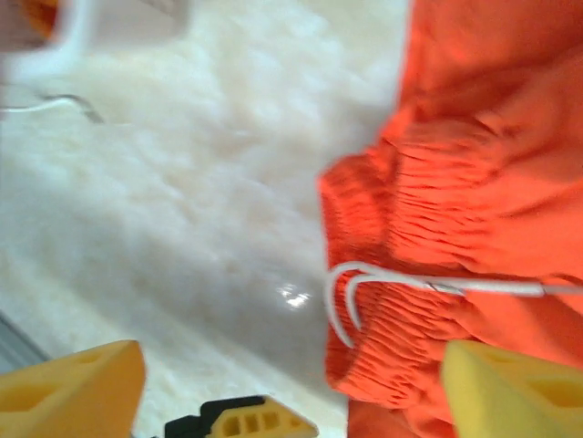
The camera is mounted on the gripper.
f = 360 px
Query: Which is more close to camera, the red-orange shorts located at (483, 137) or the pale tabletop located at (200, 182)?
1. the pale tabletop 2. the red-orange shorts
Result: 2.
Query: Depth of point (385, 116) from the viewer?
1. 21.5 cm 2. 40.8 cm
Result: 1.
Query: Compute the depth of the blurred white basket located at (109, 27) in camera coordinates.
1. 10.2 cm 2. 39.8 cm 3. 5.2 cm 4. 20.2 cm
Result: 4.
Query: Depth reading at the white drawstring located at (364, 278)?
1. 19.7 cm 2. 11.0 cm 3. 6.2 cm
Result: 1.
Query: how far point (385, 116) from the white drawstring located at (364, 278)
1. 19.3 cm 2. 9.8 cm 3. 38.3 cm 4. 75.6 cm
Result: 2.
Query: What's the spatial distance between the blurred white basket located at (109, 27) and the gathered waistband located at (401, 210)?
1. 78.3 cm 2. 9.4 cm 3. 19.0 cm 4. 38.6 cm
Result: 3.
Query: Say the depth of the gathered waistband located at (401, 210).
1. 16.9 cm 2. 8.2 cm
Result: 1.
